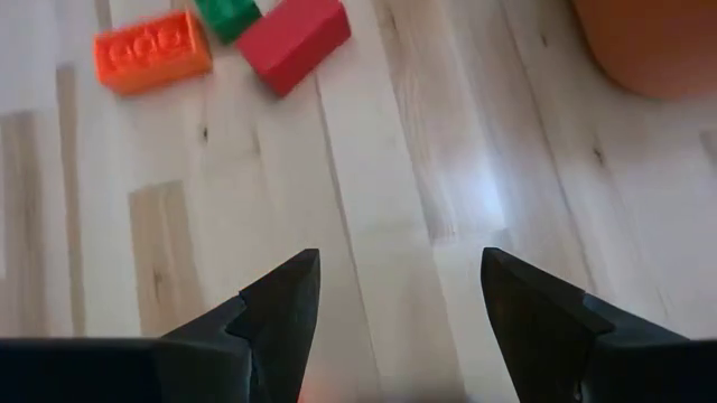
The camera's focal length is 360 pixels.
> Suppose the planner flips the frame vertically. Which side, right or left, holds the orange block @ column 150, row 54?
left
> In a horizontally flipped copy of this photo, which side of the orange block @ column 150, row 54 would the red block @ column 292, row 38 be on: right or left?
left
